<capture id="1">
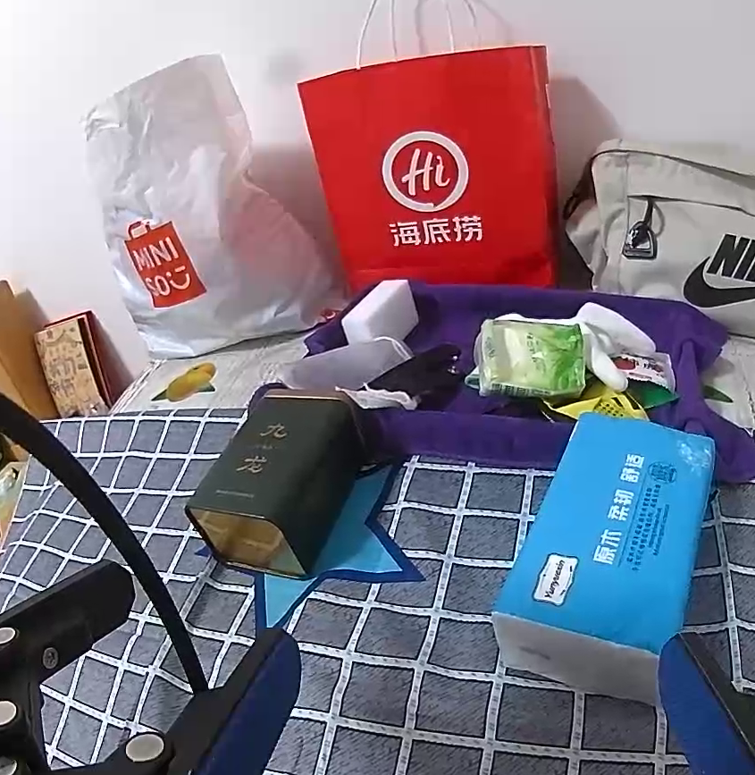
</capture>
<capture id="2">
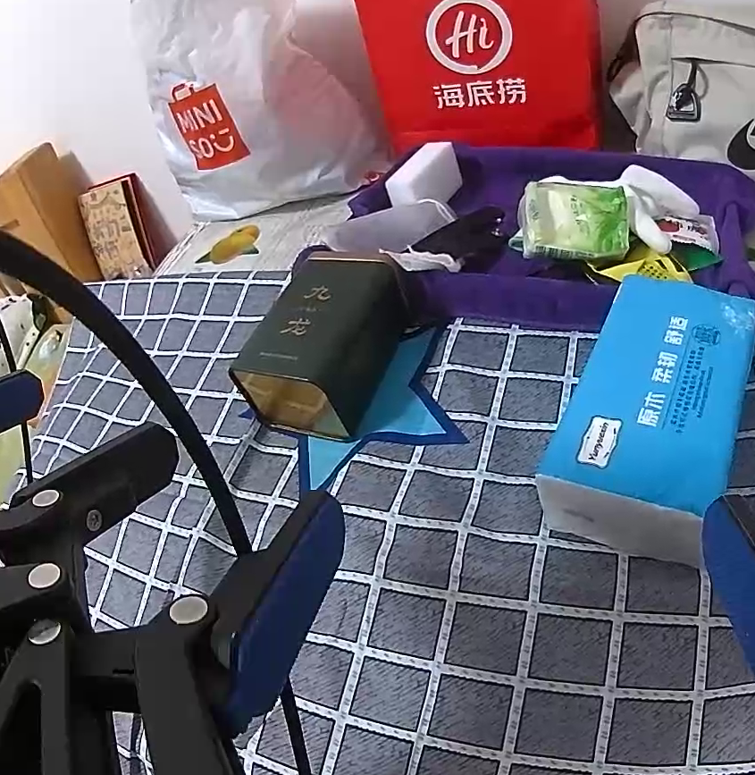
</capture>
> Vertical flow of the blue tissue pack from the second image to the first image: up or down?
Down
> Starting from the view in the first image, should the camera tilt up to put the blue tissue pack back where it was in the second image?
No
